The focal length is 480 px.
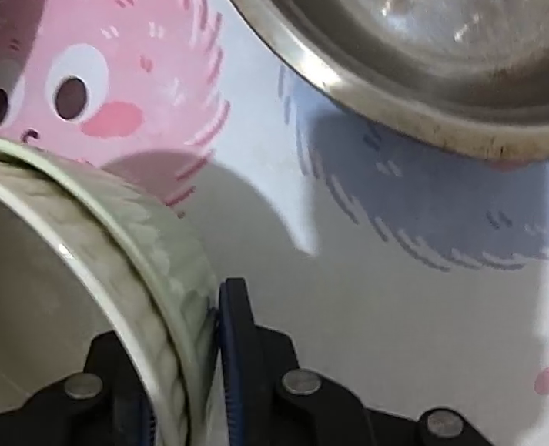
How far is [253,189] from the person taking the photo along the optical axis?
179mm

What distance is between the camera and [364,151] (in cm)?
17.1

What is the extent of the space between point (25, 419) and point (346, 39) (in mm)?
145

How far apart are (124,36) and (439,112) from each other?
13.5 centimetres

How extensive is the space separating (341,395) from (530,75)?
0.450 ft

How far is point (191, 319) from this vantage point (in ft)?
0.315

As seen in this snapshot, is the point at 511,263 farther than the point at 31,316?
Yes

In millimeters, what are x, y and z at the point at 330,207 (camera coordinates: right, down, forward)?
(21, -5, 175)

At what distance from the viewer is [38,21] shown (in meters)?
0.188

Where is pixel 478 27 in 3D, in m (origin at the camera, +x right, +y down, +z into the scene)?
(0.081, -0.071, 0.158)

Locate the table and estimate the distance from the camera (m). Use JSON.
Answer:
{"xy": [438, 306], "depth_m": 0.172}

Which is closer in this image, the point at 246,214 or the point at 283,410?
the point at 283,410

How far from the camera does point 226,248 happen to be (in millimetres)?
182

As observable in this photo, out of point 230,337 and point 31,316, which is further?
point 31,316

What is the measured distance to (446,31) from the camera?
160 millimetres

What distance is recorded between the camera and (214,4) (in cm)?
17.5

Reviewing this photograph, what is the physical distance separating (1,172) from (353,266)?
0.426 feet

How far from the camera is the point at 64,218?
0.075 m
